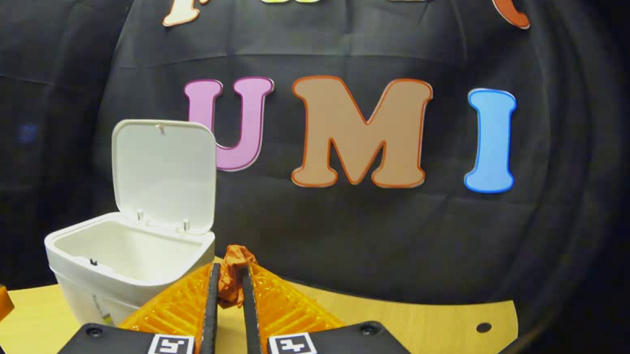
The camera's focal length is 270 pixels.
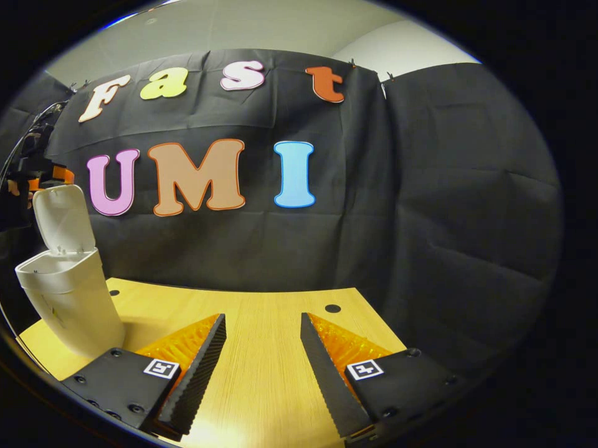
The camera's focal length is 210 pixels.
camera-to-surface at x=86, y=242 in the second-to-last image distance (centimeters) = 28.8
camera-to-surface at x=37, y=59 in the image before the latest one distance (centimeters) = 45.2
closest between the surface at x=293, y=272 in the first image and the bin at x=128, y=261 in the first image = bin at x=128, y=261 in the first image
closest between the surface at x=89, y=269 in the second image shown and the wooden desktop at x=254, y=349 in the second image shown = surface at x=89, y=269 in the second image shown
